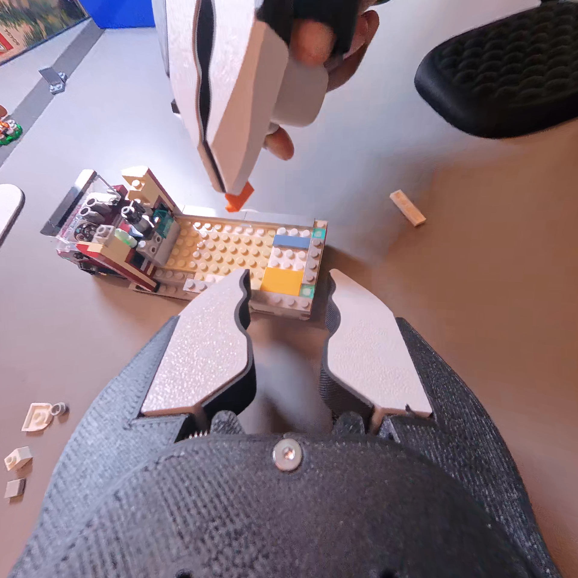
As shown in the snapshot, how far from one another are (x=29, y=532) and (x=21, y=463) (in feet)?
0.119

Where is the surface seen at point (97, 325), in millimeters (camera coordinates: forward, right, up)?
(177, -140, -27)

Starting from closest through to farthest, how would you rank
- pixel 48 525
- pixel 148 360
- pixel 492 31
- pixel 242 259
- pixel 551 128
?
pixel 48 525, pixel 148 360, pixel 242 259, pixel 551 128, pixel 492 31

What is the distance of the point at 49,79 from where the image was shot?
31.3 centimetres

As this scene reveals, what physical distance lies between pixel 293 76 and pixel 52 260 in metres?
0.237

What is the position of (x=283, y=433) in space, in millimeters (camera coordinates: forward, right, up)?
(137, -3, -81)

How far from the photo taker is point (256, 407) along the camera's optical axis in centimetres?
14.4

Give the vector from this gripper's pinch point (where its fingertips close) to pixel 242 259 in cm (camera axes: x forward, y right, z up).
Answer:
(1.5, -3.0, 1.0)

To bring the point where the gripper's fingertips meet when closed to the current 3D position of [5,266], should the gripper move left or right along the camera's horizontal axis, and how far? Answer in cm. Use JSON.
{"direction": "left", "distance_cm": 24.4}

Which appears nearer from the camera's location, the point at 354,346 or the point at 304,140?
the point at 354,346

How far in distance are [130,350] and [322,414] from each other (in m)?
0.135

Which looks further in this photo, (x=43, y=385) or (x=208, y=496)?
(x=43, y=385)

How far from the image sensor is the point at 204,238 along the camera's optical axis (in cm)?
17.1

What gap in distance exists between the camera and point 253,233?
0.553 ft

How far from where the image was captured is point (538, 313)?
145 millimetres

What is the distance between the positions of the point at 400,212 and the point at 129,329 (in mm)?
218

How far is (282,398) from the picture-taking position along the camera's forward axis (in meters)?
0.144

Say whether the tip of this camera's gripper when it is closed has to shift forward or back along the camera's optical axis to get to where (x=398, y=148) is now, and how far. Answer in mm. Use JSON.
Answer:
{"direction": "forward", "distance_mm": 65}

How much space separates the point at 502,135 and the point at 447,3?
0.228 m

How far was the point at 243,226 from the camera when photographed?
6.74 inches

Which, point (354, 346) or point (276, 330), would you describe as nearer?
point (354, 346)

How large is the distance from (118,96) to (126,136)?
82mm

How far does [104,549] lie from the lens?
1.51 inches

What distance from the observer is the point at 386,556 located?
0.038m

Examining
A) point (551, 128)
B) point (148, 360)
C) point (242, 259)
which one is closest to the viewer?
point (148, 360)

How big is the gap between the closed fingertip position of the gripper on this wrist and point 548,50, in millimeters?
297

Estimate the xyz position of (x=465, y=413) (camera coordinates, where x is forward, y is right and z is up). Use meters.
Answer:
(0.062, 0.045, -0.032)
